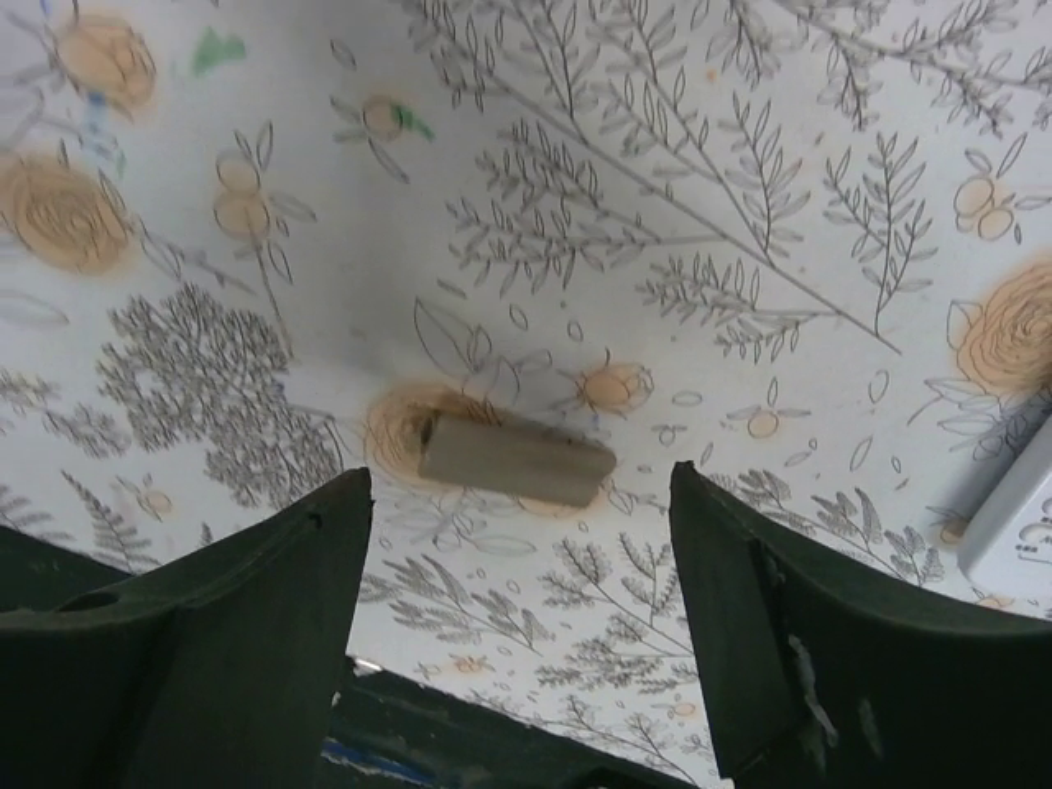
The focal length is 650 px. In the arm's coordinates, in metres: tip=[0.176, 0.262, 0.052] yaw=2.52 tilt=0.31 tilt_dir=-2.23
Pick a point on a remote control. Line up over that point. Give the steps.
Remote control: at (1006, 546)
Going straight down, the gripper lands at: (520, 395)
Gap right in the picture ≈ 0.146 m
Gap up in the picture ≈ -0.044 m
Picture right, in the arm's axes = (cos(yaw), sin(yaw)) = (cos(2.52), sin(2.52)) = (-0.813, 0.582)
Picture up, in the arm's axes = (-sin(yaw), cos(yaw)) = (-0.582, -0.813)
Move = gap right × picture right + gap up × picture up = 0.146 × (-0.813, 0.582) + (-0.044) × (-0.582, -0.813) = (-0.093, 0.121) m
Goal = tip + move = (0.176, 0.262) + (-0.093, 0.121) = (0.083, 0.383) m
Distance to move = √((-0.093)² + 0.121²) = 0.153 m
Lined up already (within 0.02 m)? 0.153 ≥ 0.02, so no
